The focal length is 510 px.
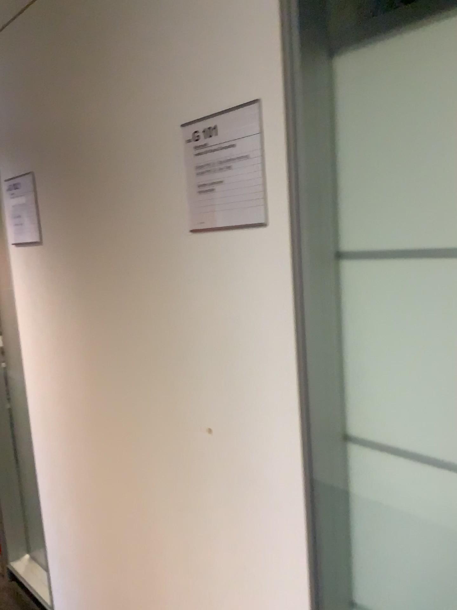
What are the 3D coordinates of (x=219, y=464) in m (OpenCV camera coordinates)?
(-0.02, 0.36, 1.10)

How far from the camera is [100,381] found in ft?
4.71

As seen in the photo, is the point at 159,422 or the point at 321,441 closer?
the point at 321,441

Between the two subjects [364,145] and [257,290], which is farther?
[257,290]

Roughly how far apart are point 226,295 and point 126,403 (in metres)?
0.51

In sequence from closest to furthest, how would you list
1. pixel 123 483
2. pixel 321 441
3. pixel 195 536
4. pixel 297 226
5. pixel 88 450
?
1. pixel 297 226
2. pixel 321 441
3. pixel 195 536
4. pixel 123 483
5. pixel 88 450

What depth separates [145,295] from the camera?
1.22m

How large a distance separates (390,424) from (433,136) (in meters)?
0.49

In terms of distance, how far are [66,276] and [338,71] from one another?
37.6 inches

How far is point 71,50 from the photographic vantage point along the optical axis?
1.31m

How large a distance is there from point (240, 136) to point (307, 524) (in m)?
0.72

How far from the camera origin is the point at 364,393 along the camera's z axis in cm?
94

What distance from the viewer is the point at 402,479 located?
91 centimetres

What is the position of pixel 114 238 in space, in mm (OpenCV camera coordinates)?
(-285, -151, 1282)

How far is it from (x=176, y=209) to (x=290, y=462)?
0.56 meters

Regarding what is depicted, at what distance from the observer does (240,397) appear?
1023 mm

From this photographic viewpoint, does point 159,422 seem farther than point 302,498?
Yes

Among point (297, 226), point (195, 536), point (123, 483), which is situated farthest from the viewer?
point (123, 483)

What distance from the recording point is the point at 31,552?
2.29 m

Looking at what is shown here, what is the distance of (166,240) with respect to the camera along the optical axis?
1.13m

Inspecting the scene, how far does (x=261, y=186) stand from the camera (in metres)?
0.90

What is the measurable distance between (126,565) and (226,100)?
50.7 inches

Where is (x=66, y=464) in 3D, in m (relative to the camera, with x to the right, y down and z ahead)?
(-0.53, 0.55, 1.68)
